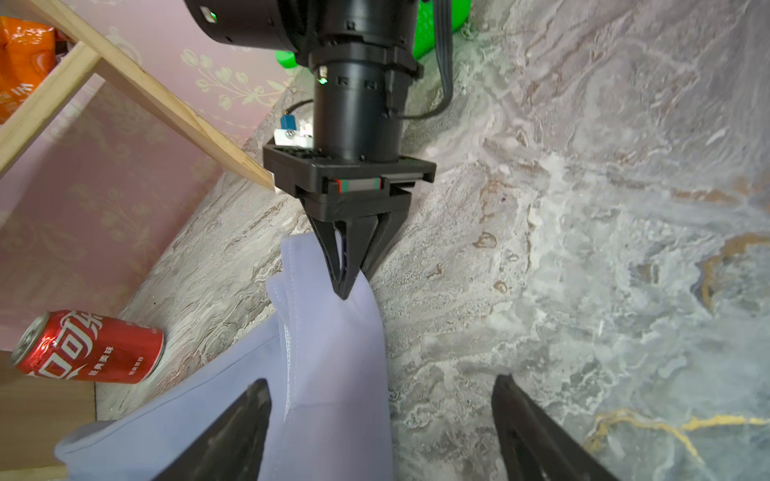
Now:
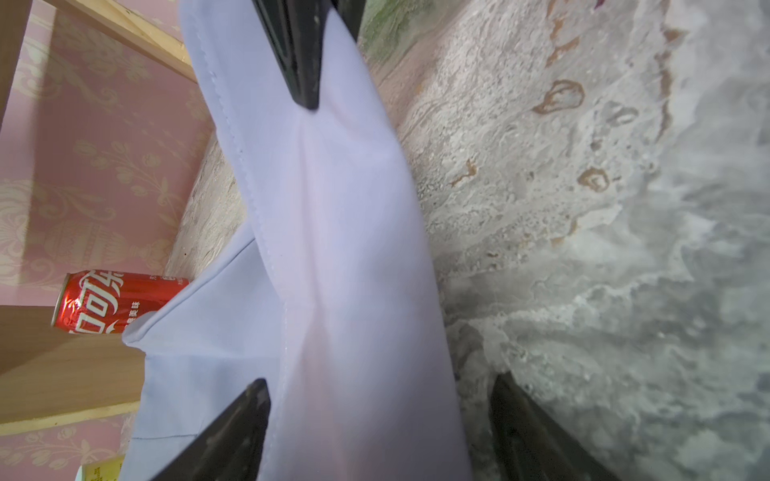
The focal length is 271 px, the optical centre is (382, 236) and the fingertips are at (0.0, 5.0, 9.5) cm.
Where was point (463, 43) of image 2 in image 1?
[436, 195]
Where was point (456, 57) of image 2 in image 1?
[431, 202]
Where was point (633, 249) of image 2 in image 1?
[517, 324]
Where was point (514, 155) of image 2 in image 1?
[463, 266]
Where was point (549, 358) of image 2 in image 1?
[479, 383]
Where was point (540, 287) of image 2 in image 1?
[475, 343]
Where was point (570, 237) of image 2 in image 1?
[490, 315]
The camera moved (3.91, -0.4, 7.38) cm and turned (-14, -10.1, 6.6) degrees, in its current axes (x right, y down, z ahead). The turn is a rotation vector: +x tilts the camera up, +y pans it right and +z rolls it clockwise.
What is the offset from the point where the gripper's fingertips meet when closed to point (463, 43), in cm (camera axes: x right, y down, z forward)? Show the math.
Same point in image 1: (436, 195)
Lens distortion: small, but non-square pixels can throw off triangulation
Depth ≈ 13.9 cm
Right of the camera ≈ 4.2 cm
Down from the camera ≈ -9.3 cm
From the fingertips = (right, down, depth) - fingertips = (4.2, -9.3, 13.9) - (0.0, 5.0, 9.5) = (4.2, -14.3, 4.4) cm
Between the fingers? no
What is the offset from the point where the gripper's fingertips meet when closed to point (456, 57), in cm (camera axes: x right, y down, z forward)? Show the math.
Same point in image 1: (431, 202)
Lens distortion: small, but non-square pixels can throw off triangulation
Depth ≈ 14.1 cm
Right of the camera ≈ 3.9 cm
Down from the camera ≈ -8.7 cm
From the fingertips = (right, down, depth) - fingertips = (3.9, -8.7, 14.1) - (0.0, 5.0, 9.5) = (3.9, -13.7, 4.6) cm
Between the fingers? no
